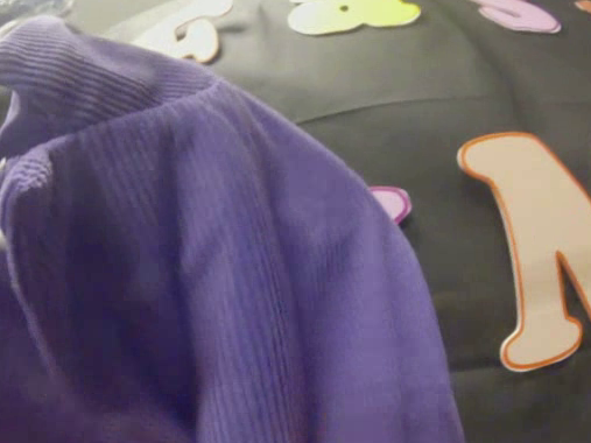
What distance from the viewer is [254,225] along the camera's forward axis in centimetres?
11.8

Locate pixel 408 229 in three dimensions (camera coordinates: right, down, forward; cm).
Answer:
(12.5, 0.5, 40.0)

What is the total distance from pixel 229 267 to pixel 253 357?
0.032m

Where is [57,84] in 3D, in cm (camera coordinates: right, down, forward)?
(-7.5, -5.8, 9.9)

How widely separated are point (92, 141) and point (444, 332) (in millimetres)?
370

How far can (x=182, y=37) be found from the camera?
0.629 m

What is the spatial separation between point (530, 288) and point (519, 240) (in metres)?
0.058

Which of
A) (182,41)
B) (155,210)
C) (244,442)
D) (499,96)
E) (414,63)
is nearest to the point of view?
(244,442)

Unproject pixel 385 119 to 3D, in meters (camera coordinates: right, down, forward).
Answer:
(0.117, -0.152, 0.458)

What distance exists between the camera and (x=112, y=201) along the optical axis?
0.357 ft

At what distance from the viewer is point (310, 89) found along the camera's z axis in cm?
50.7

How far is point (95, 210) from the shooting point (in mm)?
107

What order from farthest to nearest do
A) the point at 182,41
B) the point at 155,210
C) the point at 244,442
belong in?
1. the point at 182,41
2. the point at 155,210
3. the point at 244,442

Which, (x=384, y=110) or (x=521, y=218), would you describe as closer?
(x=521, y=218)

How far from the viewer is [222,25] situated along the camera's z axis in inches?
24.88

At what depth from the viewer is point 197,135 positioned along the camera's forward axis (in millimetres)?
121

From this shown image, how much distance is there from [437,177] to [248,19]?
1.635 feet

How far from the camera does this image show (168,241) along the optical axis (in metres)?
0.116

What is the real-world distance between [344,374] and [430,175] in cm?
34.7

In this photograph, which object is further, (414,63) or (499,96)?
(414,63)

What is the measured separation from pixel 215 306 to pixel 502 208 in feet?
1.212

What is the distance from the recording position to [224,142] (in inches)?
4.84

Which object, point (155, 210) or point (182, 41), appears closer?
point (155, 210)
